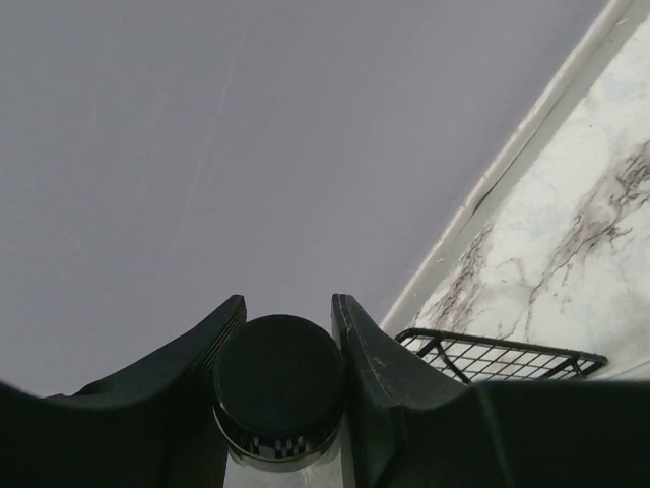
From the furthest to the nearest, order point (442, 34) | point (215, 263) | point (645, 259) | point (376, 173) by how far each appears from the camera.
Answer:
point (215, 263), point (376, 173), point (442, 34), point (645, 259)

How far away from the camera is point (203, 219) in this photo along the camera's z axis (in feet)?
1.220

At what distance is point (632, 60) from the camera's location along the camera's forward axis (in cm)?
29.8

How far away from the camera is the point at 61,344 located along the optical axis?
0.427 meters

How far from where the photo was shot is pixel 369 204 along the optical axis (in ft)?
1.312

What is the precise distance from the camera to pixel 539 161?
348 mm

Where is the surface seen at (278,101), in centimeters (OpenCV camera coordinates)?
(-3.4, -10.5, 32.3)

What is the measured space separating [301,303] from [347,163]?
0.546 feet

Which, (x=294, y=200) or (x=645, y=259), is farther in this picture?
(x=294, y=200)

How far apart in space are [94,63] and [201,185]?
112 millimetres

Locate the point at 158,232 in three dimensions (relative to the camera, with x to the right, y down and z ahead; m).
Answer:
(-0.143, -0.010, 0.371)

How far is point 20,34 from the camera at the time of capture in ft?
0.859

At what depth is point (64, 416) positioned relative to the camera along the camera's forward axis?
41mm

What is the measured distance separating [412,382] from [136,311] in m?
0.401

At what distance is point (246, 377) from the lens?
0.314 ft

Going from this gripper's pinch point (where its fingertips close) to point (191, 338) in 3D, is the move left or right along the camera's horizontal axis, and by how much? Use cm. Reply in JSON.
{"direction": "left", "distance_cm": 1.9}

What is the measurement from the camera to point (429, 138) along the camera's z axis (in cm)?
37.0

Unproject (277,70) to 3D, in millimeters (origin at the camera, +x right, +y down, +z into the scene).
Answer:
(-34, -122, 309)

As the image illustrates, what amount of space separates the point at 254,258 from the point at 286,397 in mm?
323

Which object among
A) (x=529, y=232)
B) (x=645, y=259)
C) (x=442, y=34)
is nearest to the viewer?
(x=645, y=259)

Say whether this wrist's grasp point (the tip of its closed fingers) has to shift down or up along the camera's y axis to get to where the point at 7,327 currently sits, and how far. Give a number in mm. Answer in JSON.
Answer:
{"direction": "down", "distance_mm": 59}

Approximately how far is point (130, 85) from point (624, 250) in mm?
335

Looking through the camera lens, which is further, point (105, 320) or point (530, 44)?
point (105, 320)

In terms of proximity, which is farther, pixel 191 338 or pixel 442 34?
pixel 442 34

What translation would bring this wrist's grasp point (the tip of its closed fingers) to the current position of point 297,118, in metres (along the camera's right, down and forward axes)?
(-0.009, -0.116, 0.186)

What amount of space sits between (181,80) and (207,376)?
262 mm

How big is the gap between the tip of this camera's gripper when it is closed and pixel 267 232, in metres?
0.252
